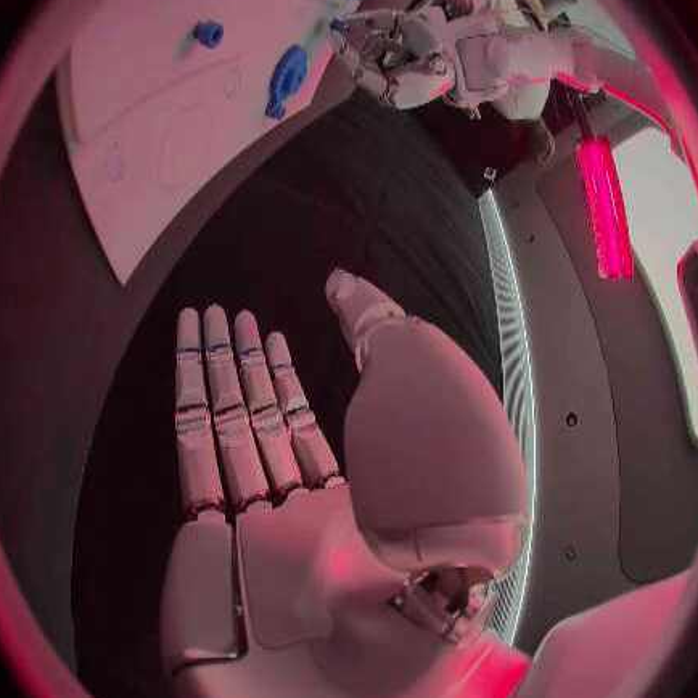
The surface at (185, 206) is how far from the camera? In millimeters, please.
169 millimeters, roughly.
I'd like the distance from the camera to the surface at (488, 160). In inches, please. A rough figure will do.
Maybe 79 inches.
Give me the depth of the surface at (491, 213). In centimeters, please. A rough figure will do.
Approximately 222 centimeters.
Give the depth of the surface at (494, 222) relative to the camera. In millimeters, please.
It's 2140 millimeters away.
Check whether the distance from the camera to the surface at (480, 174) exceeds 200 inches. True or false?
False
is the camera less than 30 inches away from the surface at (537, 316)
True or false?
False
